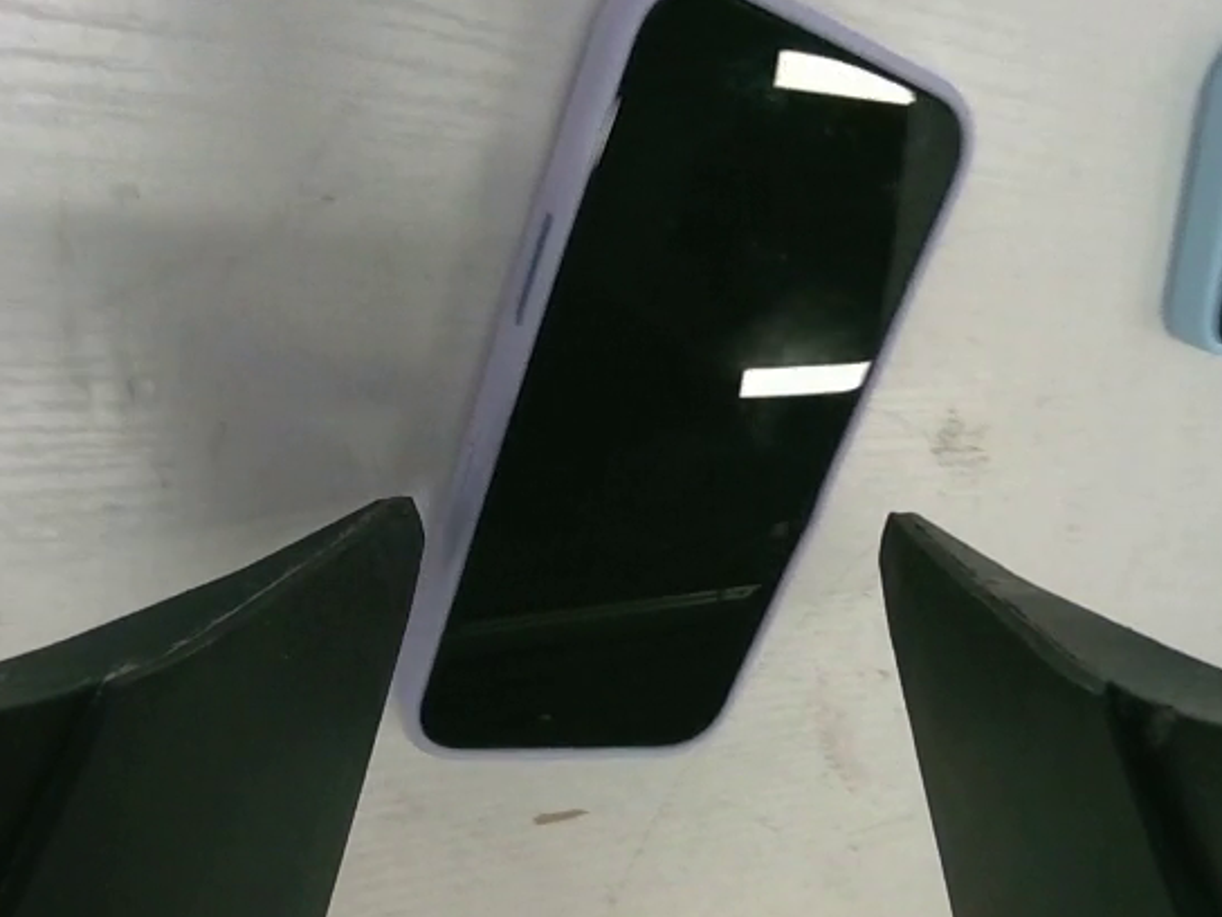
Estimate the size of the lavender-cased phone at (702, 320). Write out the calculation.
Physical size ≈ 15.3 cm
Opposite edges: (559, 751), (807, 7)
Apparent size = √((807 − 559)² + (751 − 7)²) = 784 px
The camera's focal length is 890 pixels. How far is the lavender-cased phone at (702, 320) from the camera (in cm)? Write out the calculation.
Distance from the camera = focal length × physical size ÷ apparent size = 890 × 15.3 ÷ 784 = 17.4 cm
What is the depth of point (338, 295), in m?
0.145
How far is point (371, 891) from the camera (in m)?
0.198
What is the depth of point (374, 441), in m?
0.157
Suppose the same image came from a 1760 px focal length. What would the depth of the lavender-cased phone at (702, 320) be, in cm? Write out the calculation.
Distance from the camera = focal length × physical size ÷ apparent size = 1760 × 15.3 ÷ 784 = 34.3 cm
